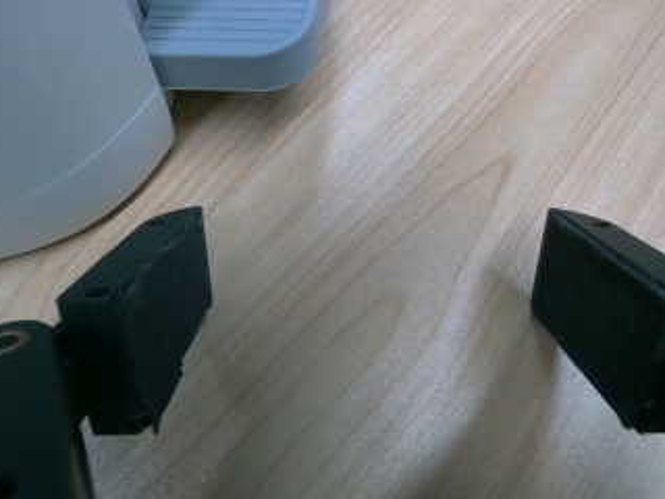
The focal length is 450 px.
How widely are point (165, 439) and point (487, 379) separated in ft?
0.224

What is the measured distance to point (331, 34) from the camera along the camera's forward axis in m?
0.141

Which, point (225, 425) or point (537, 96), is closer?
point (225, 425)

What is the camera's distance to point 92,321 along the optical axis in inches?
2.52

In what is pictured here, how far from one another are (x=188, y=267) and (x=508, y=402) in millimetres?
71

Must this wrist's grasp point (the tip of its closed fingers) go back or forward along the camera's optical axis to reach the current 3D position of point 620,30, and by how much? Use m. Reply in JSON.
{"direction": "forward", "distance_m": 0.030}

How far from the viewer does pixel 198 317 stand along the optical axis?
95 mm

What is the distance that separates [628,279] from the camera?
6.8 centimetres

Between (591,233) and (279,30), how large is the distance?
7.5cm

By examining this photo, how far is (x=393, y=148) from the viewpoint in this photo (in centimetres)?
12.2

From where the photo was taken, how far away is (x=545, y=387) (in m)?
0.095

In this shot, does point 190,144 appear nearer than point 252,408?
No

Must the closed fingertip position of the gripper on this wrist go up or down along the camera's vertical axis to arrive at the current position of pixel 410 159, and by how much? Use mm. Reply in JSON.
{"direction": "up", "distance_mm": 26}

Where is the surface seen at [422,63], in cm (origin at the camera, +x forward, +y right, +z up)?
(13.5, 2.7, 5.6)

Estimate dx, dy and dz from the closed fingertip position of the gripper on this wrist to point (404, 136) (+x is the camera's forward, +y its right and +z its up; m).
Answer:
(0.012, 0.007, 0.033)

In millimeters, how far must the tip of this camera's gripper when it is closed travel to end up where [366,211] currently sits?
13

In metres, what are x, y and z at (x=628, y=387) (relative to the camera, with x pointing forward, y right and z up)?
(0.070, 0.047, -0.022)

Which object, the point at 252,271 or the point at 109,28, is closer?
the point at 109,28

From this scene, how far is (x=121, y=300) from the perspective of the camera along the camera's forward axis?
0.212 ft

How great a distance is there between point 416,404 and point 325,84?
91 mm

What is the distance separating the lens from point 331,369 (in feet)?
0.321

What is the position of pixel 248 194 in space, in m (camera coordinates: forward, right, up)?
(0.117, -0.022, 0.014)

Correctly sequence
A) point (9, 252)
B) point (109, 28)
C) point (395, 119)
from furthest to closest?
1. point (395, 119)
2. point (9, 252)
3. point (109, 28)

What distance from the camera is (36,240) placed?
10.4 centimetres

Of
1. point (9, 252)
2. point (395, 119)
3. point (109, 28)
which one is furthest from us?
point (395, 119)

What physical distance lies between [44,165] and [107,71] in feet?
0.073

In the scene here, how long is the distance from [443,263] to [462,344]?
20 millimetres
